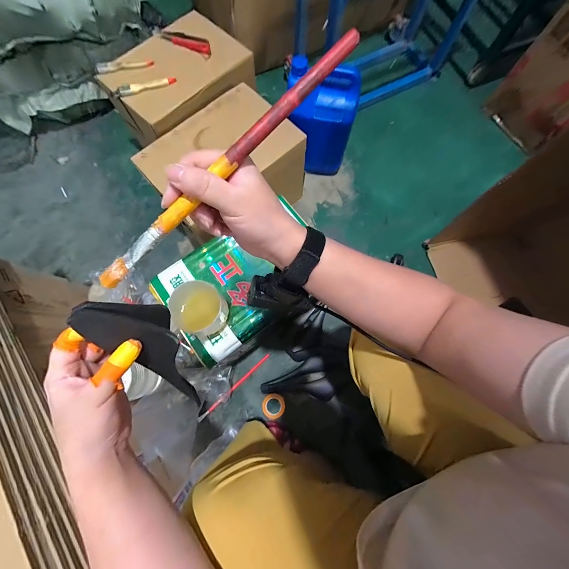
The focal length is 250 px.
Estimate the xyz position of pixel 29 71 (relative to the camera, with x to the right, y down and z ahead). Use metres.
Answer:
(-0.808, -0.674, 0.776)

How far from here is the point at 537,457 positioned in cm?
18.1

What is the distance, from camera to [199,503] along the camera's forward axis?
0.915 feet

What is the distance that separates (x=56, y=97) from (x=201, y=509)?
4.017ft

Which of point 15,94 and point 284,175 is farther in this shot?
point 15,94

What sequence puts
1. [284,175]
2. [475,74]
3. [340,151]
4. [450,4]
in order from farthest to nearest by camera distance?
[475,74], [450,4], [340,151], [284,175]

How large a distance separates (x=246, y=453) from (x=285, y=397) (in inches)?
8.47

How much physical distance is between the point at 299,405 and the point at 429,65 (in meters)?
1.295

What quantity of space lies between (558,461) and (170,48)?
100.8 cm

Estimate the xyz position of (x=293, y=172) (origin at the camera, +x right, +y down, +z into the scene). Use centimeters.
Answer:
(2.5, -31.1, 68.2)

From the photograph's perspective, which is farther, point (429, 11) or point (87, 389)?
point (429, 11)

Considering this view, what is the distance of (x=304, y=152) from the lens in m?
0.638

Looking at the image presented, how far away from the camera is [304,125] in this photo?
681 millimetres

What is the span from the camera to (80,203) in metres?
0.836

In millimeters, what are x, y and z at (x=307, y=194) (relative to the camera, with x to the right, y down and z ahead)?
(78, -303, 832)

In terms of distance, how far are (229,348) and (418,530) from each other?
14.62 inches

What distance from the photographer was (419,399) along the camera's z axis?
329mm

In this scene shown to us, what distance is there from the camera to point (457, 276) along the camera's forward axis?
32.97 inches

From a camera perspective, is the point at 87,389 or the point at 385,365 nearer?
the point at 87,389

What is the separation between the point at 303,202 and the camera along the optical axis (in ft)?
2.705

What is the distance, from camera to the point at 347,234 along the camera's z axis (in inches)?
31.09

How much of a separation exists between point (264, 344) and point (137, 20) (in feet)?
3.466

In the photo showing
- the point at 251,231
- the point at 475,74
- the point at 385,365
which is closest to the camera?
the point at 251,231
